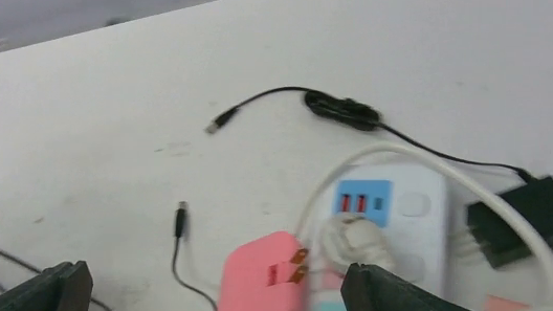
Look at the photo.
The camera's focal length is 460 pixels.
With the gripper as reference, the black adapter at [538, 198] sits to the right.
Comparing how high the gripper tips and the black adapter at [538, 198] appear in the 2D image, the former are lower.
